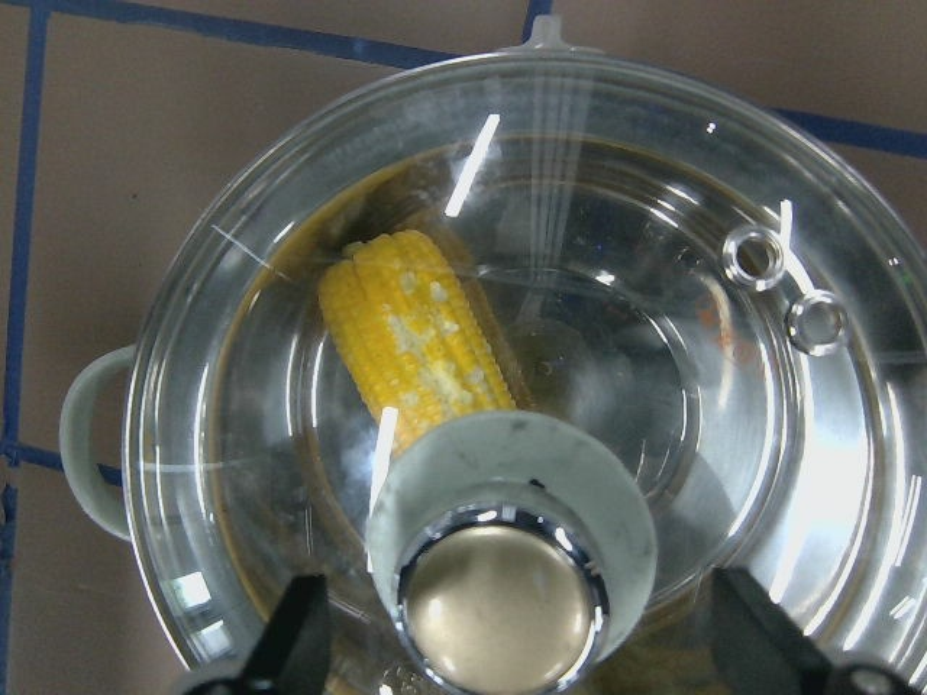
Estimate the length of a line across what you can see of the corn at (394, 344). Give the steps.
Physical size: about 4.9 cm
Edge pixels: (347, 367), (470, 309)
Size in the image = sqrt((470 - 347)^2 + (367 - 309)^2) = 136 px
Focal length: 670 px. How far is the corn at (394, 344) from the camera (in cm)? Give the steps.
Distance from the camera = focal length * physical size / size in the image = 670 * 4.9 / 136 = 24.1 cm
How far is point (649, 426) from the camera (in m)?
0.284
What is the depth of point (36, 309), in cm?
35.7
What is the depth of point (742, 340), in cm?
25.0
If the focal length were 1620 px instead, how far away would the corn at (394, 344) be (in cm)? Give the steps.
Distance from the camera = focal length * physical size / size in the image = 1620 * 4.9 / 136 = 58.4 cm
